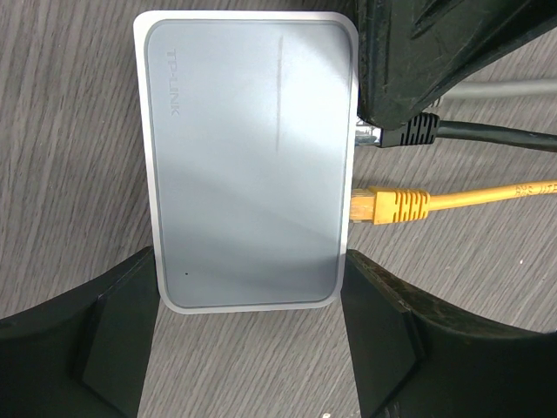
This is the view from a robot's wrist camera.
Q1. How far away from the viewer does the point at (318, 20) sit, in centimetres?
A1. about 11.4 cm

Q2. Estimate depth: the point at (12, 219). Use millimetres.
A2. about 138 mm

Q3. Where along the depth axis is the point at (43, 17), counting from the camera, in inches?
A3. about 4.7 in

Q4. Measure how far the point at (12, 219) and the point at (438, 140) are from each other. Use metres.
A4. about 0.174 m

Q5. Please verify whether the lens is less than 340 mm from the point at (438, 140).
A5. yes

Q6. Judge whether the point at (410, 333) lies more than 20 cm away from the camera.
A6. no

